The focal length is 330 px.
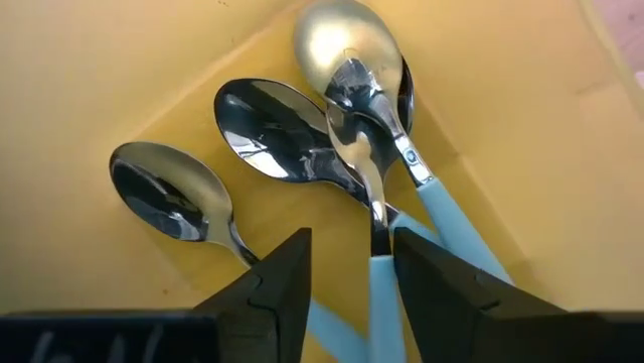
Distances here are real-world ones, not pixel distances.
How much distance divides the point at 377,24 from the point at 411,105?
2.6 cm

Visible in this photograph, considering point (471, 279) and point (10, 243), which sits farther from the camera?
point (10, 243)

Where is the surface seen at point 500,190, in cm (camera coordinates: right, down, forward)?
(6.1, 0.2, 11.3)

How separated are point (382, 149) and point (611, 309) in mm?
106

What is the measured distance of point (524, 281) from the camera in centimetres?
11.8

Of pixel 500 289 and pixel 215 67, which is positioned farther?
pixel 215 67

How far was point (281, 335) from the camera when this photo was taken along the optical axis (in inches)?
2.39

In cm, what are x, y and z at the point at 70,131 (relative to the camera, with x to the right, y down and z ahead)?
(-8.9, -1.9, 11.3)

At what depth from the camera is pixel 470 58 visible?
0.347ft

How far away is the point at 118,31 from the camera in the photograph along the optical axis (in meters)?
0.11

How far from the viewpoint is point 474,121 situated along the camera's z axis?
109mm

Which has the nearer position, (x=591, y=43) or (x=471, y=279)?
(x=471, y=279)

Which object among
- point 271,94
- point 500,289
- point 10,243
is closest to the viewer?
point 500,289

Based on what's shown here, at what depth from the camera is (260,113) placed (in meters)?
0.10

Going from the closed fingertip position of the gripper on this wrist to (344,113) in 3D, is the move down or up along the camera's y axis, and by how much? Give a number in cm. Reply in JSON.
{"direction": "up", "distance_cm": 4.0}

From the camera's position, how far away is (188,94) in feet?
0.36

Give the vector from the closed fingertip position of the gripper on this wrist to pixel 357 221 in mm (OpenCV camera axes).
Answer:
(2, -6, 7)

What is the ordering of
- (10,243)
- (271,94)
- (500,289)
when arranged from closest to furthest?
(500,289) → (271,94) → (10,243)

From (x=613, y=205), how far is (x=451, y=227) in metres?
0.06

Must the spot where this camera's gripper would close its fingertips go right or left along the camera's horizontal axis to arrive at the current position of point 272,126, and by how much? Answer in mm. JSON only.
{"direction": "left", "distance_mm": 26}

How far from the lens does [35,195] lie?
11.8cm

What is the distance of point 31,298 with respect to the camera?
125 millimetres

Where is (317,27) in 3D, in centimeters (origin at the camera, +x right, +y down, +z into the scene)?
(-0.2, -4.6, 9.5)

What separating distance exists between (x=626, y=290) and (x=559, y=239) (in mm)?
32

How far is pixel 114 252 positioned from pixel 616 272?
184 mm

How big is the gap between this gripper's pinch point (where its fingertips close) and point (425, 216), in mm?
26

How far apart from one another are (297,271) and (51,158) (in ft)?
0.34
